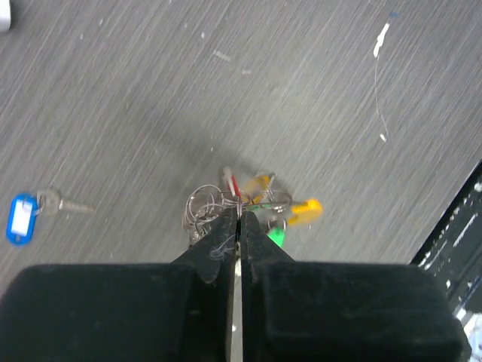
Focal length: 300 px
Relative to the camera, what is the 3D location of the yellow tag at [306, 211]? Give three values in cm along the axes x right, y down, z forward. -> [6.3, 2.8, 28.3]
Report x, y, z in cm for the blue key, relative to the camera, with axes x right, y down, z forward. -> [-19.5, 2.4, 26.2]
